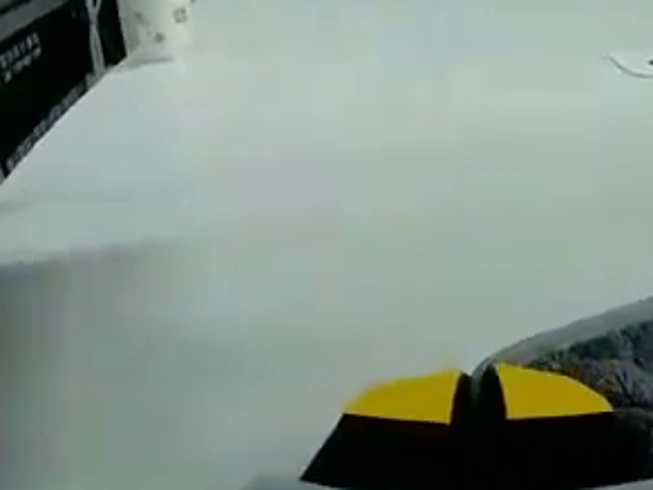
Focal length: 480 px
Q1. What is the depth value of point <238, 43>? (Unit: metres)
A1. Maybe 0.414 metres.

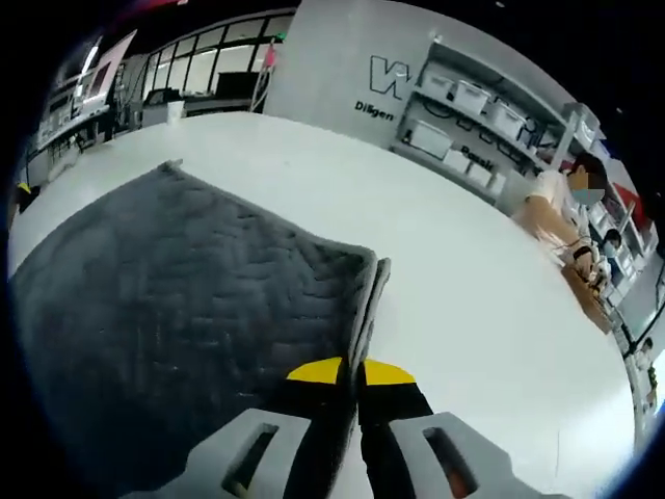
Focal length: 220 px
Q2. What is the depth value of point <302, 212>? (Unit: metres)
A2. Maybe 0.252 metres.

